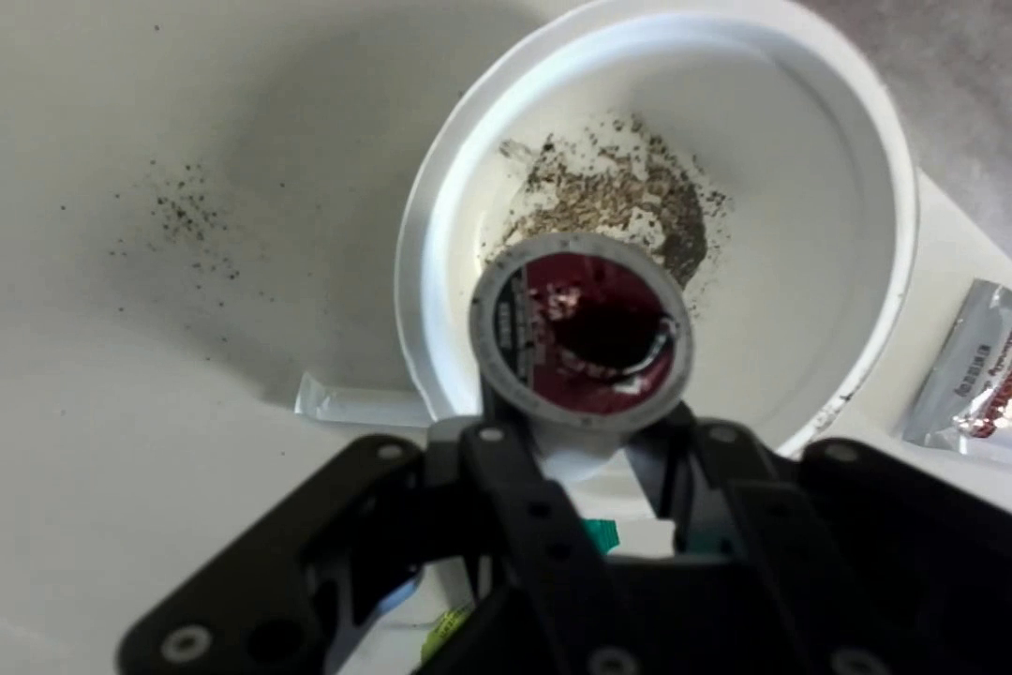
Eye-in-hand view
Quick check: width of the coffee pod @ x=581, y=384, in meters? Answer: Best guess: 0.047 meters.
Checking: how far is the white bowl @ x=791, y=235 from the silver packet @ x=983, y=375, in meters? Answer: Estimated: 0.119 meters.
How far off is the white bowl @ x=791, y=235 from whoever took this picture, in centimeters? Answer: I'd say 23.0 centimeters.
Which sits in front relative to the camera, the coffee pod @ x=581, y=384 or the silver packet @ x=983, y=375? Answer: I'd say the coffee pod.
